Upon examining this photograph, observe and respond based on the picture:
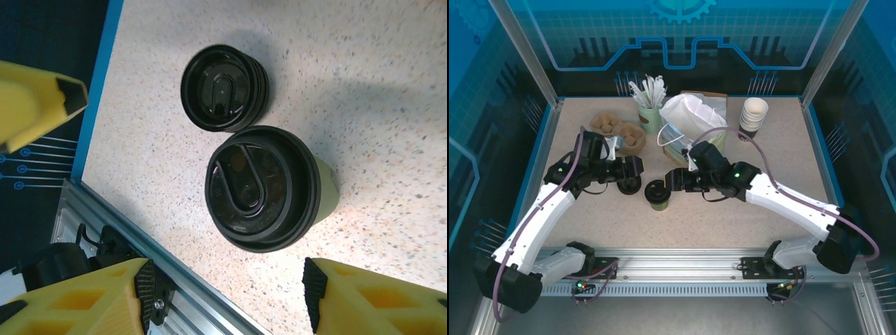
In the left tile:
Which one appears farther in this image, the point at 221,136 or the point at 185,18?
the point at 185,18

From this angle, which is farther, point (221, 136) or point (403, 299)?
point (221, 136)

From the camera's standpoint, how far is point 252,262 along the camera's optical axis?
314 millimetres

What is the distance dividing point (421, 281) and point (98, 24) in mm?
695

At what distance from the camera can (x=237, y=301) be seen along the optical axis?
0.322 m

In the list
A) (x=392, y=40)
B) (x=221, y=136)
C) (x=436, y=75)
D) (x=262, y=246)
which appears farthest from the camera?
(x=221, y=136)

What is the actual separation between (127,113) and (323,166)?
0.388 meters

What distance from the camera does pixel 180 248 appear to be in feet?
1.266

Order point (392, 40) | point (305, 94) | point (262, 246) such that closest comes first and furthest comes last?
point (262, 246) < point (392, 40) < point (305, 94)

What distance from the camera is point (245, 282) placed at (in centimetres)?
31.7

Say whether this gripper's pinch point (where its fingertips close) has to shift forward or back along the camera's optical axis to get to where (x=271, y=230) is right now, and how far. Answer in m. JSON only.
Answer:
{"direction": "forward", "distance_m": 0.076}

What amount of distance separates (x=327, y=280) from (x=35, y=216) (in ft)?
2.326

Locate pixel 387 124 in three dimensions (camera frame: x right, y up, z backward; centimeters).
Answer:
(14.5, 4.1, -24.0)

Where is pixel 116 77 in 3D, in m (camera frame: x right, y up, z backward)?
(-0.209, 0.180, -0.525)

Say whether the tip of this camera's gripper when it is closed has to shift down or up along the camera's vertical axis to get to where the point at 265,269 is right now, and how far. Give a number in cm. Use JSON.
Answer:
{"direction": "down", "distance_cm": 7.5}

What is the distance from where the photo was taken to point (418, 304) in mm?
61

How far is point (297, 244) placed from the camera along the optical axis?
28.3cm

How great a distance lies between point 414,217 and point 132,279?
235 mm

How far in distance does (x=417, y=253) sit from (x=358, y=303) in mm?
207

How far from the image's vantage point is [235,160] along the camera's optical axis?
0.189 meters

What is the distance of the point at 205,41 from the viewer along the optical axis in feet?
1.264

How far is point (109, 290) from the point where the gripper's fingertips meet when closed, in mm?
39

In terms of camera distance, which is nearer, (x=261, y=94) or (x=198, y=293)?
(x=261, y=94)

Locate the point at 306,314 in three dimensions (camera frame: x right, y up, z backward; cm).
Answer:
(8.3, -14.4, -27.1)

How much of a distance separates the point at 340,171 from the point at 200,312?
0.828 feet

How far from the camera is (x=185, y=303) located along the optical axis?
373 mm

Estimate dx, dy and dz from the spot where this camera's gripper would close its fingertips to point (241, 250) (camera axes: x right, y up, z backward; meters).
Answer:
(0.019, -0.061, -0.232)
